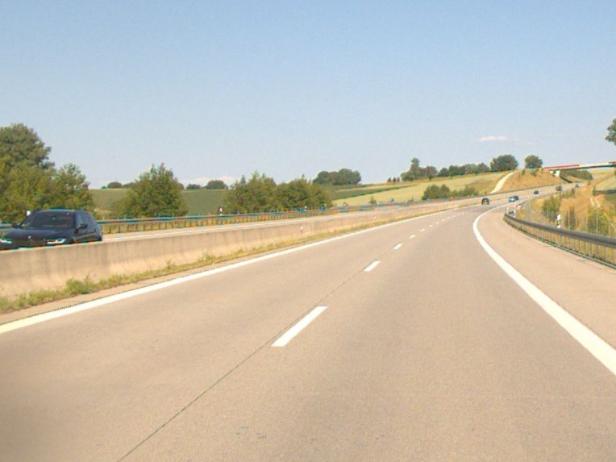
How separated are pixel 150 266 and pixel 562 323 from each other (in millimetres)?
13934

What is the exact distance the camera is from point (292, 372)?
1225 cm

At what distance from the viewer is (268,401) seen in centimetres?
1057

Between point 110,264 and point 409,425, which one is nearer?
point 409,425

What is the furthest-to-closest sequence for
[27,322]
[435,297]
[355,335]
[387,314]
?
[435,297] → [387,314] → [27,322] → [355,335]

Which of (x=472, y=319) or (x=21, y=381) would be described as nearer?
(x=21, y=381)

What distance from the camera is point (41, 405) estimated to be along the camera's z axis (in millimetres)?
10429

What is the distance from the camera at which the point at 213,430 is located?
363 inches

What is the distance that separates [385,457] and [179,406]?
2549 mm

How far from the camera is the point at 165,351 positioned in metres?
14.1

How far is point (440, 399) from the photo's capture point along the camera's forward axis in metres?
10.6

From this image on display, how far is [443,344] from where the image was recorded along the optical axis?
14.9 metres

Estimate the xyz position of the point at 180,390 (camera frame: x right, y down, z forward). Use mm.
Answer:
(-1070, 1289, 11257)

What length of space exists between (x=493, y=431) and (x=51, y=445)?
2.94m

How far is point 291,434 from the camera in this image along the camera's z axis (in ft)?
29.6

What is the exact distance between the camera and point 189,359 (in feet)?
44.0

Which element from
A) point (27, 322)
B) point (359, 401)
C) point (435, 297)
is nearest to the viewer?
point (359, 401)

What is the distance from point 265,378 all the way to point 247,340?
3.35 m

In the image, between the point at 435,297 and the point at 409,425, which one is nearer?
the point at 409,425

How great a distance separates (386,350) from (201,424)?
5.06m

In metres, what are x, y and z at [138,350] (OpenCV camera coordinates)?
(-1.80, 1.22, 14.32)

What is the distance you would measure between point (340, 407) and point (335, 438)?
1.32 m

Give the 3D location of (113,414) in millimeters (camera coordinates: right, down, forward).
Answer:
(-1421, 1292, 9863)
